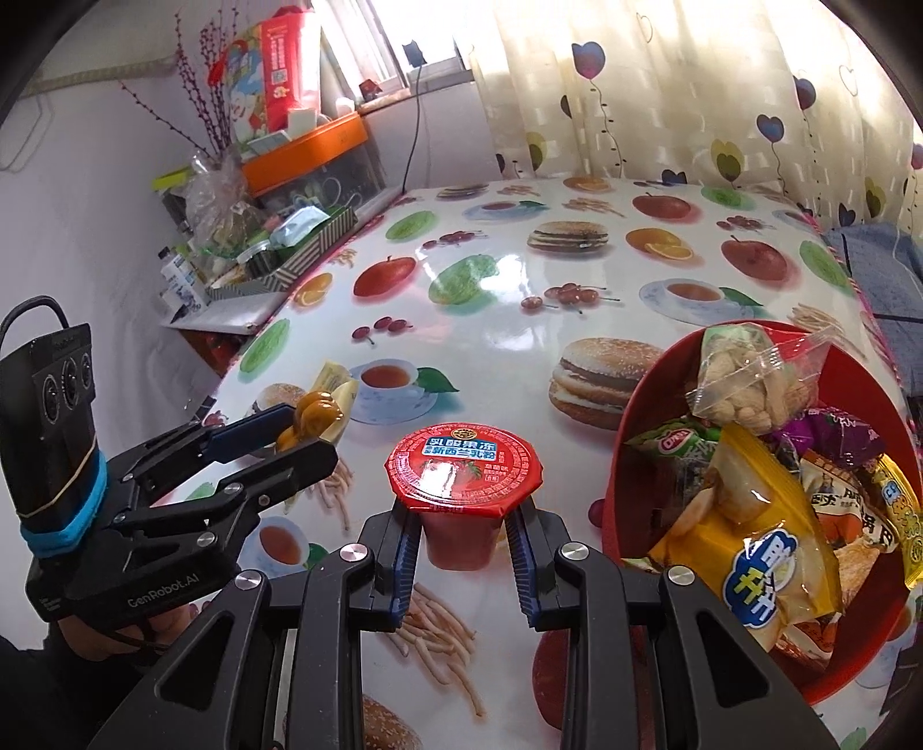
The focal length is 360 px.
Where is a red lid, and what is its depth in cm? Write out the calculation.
Pixel: (456, 467)
Edges: (386, 462), (541, 475)
Size in pixels = sqrt((541 - 386)^2 + (475 - 462)^2) = 156 px
True size ≈ 4.7 cm
Depth = focal length * true size / size in pixels = 360 * 4.7 / 156 = 10.8 cm
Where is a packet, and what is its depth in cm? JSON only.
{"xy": [748, 535], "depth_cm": 8.6}
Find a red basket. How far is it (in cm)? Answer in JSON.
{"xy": [639, 488], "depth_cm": 15.9}
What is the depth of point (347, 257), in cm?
48.9
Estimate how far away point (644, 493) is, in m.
0.157
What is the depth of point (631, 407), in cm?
15.5
